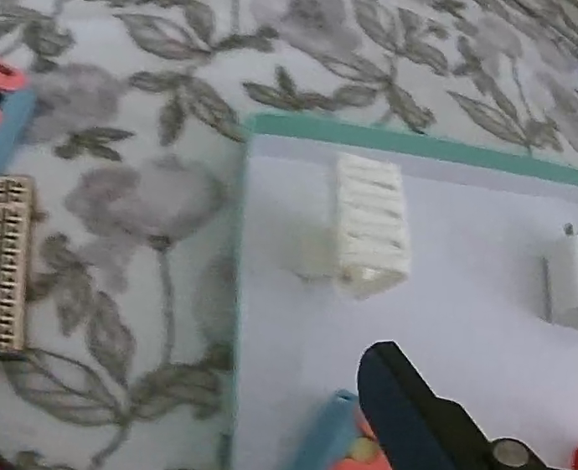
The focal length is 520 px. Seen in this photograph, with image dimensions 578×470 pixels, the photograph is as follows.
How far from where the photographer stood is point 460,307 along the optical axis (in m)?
0.248

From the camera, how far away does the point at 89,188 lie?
225 mm

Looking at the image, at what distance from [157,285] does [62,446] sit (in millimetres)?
80

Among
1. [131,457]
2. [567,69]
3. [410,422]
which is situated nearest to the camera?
[410,422]

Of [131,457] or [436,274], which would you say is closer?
[131,457]

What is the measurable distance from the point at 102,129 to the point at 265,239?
3.85 inches

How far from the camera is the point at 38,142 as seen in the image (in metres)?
0.227

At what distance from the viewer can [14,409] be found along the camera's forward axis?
0.174 metres

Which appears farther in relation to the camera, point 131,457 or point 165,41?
point 165,41

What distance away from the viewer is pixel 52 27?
257mm

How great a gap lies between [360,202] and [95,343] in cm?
12.0

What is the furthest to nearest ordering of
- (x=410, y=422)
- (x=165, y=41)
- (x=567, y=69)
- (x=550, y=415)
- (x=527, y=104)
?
1. (x=567, y=69)
2. (x=527, y=104)
3. (x=165, y=41)
4. (x=550, y=415)
5. (x=410, y=422)

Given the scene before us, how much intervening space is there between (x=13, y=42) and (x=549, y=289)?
0.334m

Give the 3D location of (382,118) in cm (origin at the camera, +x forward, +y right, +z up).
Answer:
(29.4, 5.6, 6.7)

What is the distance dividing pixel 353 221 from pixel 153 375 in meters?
0.100

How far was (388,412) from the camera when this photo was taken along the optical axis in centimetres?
10.2

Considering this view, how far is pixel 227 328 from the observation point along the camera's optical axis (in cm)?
21.5

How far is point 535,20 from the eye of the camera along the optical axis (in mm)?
411

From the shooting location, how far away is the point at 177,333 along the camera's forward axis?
208 millimetres

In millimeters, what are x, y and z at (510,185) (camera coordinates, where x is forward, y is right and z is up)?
(289, 135, 27)

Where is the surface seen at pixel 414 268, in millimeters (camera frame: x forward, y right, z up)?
(251, 63, -17)

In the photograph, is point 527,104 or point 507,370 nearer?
point 507,370

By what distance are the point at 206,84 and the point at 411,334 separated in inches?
6.54
